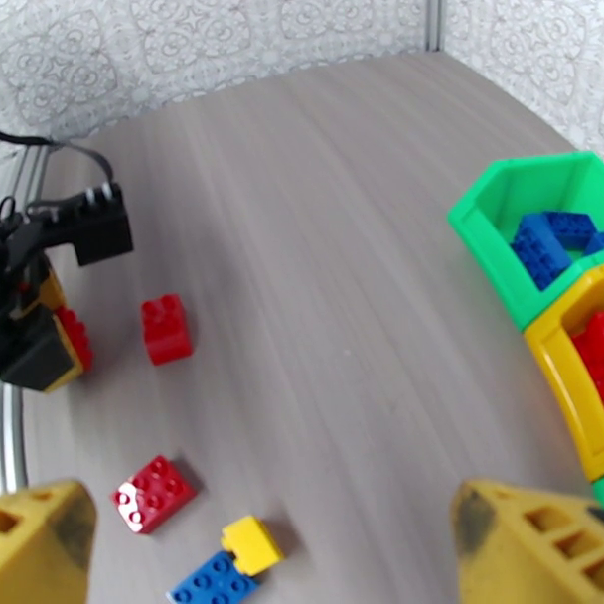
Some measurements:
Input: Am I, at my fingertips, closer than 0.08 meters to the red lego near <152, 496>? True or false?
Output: False.
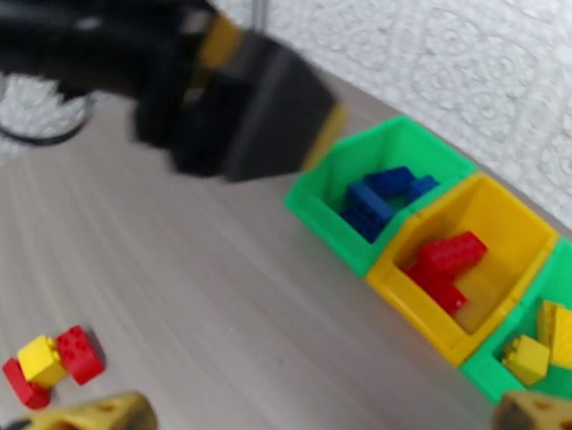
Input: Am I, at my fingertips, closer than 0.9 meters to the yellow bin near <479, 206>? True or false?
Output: True.
